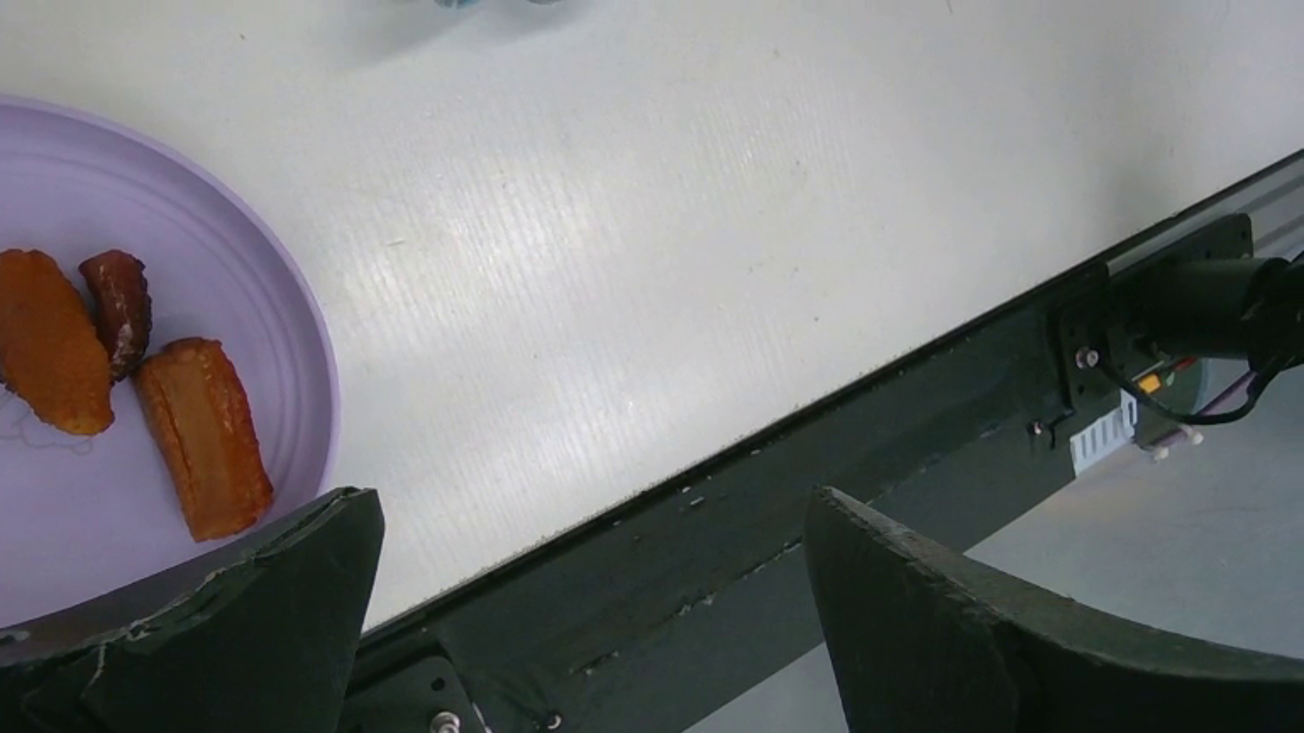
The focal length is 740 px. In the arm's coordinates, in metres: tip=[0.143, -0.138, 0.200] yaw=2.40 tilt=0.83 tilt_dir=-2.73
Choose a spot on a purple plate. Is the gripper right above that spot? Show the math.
Purple plate: at (39, 491)
Going straight down, the gripper lands at: (427, 405)
Offset right in the image: about -0.140 m
Offset up in the image: about -0.024 m
Image right, in the arm's axes = (cos(yaw), sin(yaw)) = (cos(2.40), sin(2.40)) = (-0.737, 0.675)
Image up, in the arm's axes = (-sin(yaw), cos(yaw)) = (-0.675, -0.737)
Move = offset right * image right + offset up * image up = -0.140 * (-0.737, 0.675) + (-0.024) * (-0.675, -0.737) = (0.119, -0.077) m
New position = tip + move = (0.143, -0.138) + (0.119, -0.077) = (0.262, -0.215) m
Length of the move = sqrt(0.119^2 + (-0.077)^2) = 0.142 m
Lined up (within 0.02 m)? 0.142 >= 0.02, so no
